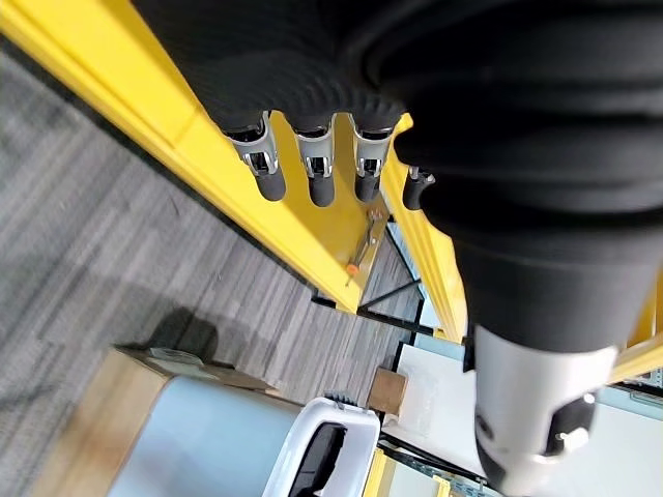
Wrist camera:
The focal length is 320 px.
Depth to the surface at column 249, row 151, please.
5.5 inches

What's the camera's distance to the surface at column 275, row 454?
15.5 inches

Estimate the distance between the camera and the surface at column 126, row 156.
24.0 inches

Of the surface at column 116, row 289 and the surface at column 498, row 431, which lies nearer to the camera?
the surface at column 498, row 431

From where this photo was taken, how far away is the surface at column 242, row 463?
15.9 inches

